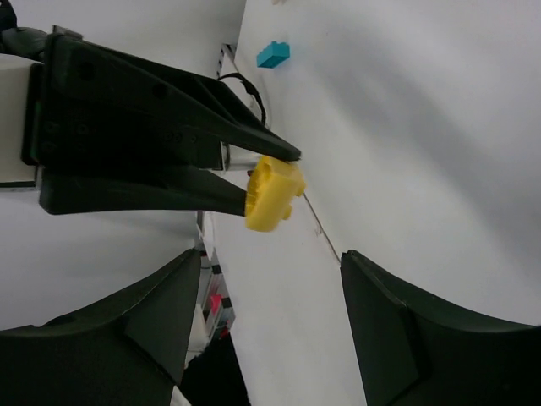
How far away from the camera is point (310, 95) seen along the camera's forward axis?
1.612 ft

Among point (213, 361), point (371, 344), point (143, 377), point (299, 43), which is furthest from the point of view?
point (213, 361)

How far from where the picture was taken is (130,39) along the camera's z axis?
2.448ft

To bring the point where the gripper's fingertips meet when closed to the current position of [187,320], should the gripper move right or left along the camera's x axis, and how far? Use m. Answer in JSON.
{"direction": "left", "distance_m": 0.031}

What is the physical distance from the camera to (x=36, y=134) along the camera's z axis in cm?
15.4

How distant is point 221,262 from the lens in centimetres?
98.5

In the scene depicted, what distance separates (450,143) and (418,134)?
1.40 inches

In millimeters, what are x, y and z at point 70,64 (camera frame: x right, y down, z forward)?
(-87, -60, 138)

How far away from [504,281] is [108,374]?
299mm

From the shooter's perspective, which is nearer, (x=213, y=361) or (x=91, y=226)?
(x=213, y=361)

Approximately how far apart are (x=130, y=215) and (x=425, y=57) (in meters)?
1.14

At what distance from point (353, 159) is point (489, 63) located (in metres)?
0.18

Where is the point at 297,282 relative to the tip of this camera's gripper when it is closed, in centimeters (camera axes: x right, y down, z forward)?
(3.9, 10.6, 42.1)

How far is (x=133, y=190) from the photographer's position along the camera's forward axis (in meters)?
0.18

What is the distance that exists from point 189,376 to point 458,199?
1.00m

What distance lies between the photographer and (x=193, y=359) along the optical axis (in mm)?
1092

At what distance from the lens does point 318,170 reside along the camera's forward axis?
0.49 m

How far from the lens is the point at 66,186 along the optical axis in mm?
158

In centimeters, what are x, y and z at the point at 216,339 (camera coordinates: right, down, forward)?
(-19.3, 42.7, 107.0)

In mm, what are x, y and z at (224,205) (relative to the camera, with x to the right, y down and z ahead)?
(-30, -1, 193)

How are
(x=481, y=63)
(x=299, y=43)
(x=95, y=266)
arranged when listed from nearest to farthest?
(x=481, y=63), (x=299, y=43), (x=95, y=266)

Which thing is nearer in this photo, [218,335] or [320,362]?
[320,362]

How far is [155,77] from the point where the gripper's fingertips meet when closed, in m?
0.10

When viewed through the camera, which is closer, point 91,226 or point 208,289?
point 208,289

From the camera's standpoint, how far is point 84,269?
1.37m

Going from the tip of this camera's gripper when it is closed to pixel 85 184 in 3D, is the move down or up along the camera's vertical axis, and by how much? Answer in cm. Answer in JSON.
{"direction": "up", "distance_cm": 3.3}

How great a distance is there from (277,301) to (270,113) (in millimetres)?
361
